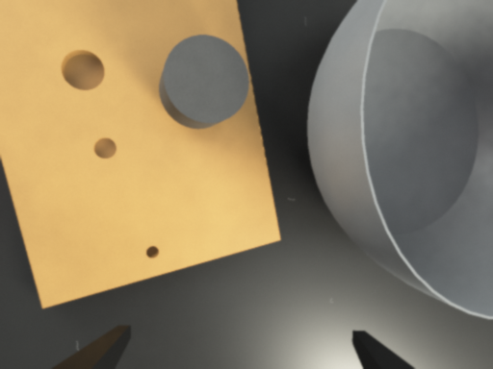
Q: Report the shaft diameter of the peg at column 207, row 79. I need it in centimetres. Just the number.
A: 4
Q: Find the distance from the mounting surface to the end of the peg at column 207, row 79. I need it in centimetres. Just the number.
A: 3
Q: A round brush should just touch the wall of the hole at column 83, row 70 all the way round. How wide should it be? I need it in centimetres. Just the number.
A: 2
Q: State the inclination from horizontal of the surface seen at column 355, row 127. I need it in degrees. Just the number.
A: 90
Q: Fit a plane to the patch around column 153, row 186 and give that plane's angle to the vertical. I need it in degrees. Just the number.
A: 90
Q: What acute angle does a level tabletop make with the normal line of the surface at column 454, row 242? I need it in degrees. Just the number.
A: 27
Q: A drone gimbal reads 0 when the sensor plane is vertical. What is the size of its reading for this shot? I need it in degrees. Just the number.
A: 72
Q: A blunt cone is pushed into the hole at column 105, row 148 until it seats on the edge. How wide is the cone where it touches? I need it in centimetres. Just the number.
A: 1
